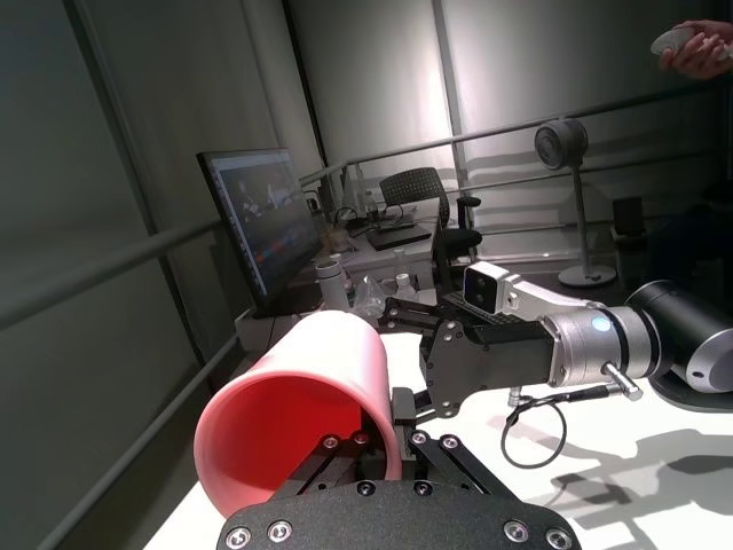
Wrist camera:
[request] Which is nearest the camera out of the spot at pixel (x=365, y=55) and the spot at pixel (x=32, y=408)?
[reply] spot at pixel (x=32, y=408)
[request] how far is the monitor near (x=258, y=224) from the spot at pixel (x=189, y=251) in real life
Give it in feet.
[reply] 1.6
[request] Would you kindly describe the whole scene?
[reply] In the foreground, a black gripper holds a pink cylindrical object with a red inside, and a silver and black robot arm reaches in from the right over a bright white table. Behind them are a lit monitor, a cluttered desk, an office chair and what looks like a standing fan, in front of grey panelled walls with railings. A person's hand holding a pale object is visible at the top right.
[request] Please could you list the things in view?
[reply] There is a pink cup-like object, a black gripper, a robot arm, a monitor, a desk with bottles, an office chair, a fan-like stand, railings, a cable and a person's hand.
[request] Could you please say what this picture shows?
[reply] A gripper holds a pink, open-ended cup-like object above a white table, with a robot arm beside it and a desk area behind.
